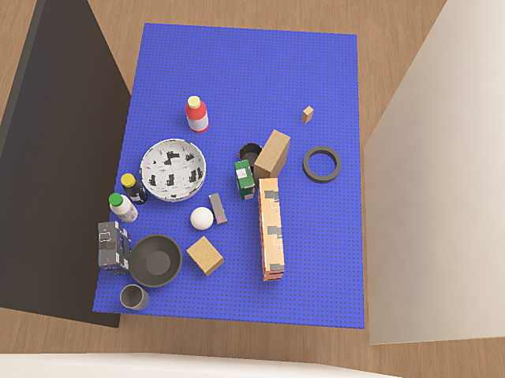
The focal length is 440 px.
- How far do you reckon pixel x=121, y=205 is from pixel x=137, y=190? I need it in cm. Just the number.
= 5
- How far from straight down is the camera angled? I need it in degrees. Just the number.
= 20
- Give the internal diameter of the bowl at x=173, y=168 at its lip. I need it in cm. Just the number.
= 16
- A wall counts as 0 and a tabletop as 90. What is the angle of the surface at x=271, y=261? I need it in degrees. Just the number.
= 90
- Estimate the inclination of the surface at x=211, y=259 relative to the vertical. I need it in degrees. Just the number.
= 89
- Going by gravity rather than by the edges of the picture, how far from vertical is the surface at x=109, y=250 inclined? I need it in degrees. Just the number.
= 90
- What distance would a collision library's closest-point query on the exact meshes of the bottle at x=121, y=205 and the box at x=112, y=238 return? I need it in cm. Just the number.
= 3
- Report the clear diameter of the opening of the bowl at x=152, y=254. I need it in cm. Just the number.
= 12
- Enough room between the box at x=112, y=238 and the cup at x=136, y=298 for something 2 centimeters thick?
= yes
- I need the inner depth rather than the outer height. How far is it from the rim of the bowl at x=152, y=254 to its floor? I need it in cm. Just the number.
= 4
